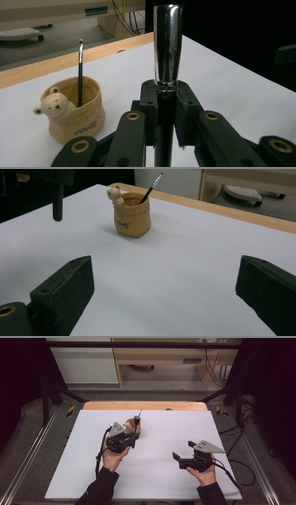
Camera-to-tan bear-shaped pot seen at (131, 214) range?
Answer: 332 mm
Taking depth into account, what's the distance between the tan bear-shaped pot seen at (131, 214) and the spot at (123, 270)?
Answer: 115 mm
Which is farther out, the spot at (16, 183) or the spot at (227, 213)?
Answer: the spot at (227, 213)
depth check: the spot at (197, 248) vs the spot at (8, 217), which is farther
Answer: the spot at (8, 217)
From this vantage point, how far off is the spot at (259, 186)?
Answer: 1209 mm
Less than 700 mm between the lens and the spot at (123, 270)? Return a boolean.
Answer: true
